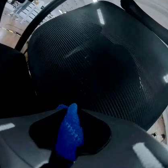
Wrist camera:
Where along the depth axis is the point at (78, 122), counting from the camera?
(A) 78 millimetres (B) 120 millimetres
(A) 78 millimetres
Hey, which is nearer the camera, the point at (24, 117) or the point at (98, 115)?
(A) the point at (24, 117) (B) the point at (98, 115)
(A) the point at (24, 117)
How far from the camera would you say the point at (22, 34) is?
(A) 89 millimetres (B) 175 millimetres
(B) 175 millimetres
